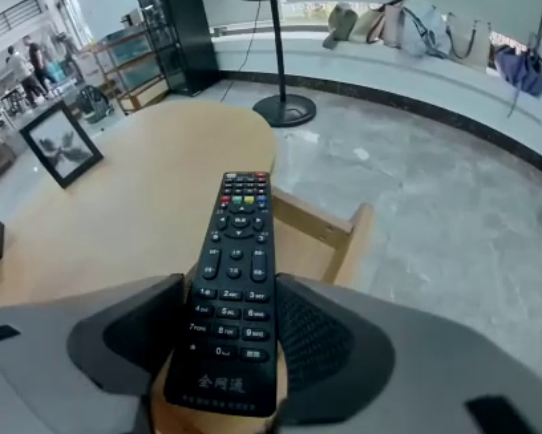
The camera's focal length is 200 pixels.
The distance from the open wooden drawer located at 318,223 to point 314,138 is 868 mm.
When the open wooden drawer located at 318,223 and point 178,250 are compared by camera distance, the farther is the open wooden drawer located at 318,223.
The vector from point 112,121 to point 355,234 has a length of 2275 mm.
As the crow flies, point 379,137 to point 102,80 is 3654 mm.
